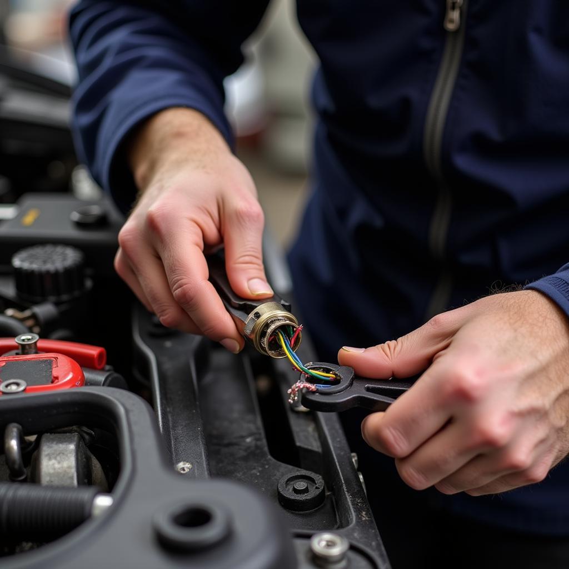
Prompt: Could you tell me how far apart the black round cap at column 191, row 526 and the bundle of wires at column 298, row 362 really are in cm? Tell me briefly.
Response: 16.6 centimetres

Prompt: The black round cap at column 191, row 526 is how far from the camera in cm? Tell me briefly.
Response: Estimated at 48.1 centimetres.

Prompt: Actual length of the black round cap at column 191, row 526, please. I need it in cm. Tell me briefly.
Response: 3.5 centimetres or so.

